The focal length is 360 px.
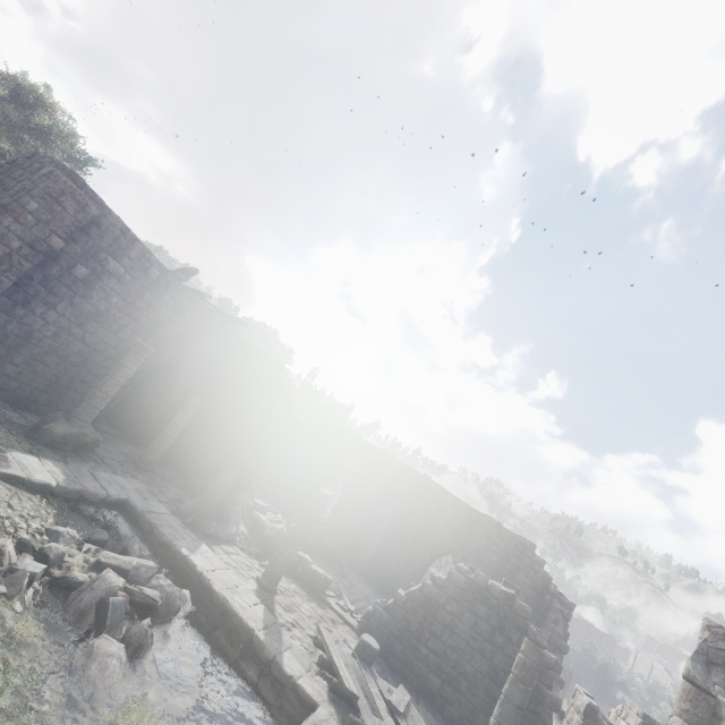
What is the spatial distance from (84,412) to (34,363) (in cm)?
302

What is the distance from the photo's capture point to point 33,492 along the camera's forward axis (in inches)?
311

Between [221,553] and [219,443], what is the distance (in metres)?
6.33

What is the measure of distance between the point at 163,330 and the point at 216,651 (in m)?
12.3

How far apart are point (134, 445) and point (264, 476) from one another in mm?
11156

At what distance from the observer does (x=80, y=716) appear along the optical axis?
469cm

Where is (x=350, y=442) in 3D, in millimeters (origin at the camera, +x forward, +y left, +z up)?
(25547, 838, -5628)

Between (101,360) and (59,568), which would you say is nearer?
(59,568)

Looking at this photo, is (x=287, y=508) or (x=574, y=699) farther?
(x=287, y=508)

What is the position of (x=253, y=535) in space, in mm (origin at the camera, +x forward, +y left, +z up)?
(13797, 4161, -6575)

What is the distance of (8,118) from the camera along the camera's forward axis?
1992 cm

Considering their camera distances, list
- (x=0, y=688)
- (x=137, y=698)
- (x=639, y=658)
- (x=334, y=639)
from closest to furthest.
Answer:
(x=0, y=688)
(x=137, y=698)
(x=334, y=639)
(x=639, y=658)

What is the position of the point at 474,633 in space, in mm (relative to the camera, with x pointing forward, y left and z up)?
(11664, -3590, -8730)

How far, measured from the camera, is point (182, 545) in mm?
9391

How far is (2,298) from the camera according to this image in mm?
10828

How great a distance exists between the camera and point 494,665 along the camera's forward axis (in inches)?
441

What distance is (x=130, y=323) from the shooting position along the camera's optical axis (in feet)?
46.9

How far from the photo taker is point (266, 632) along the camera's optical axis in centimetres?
812

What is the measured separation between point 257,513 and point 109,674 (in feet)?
31.2

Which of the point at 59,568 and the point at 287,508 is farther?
the point at 287,508

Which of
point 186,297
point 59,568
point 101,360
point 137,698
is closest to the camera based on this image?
point 137,698

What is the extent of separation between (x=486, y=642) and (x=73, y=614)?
1136 centimetres

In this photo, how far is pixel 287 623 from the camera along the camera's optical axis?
9898mm
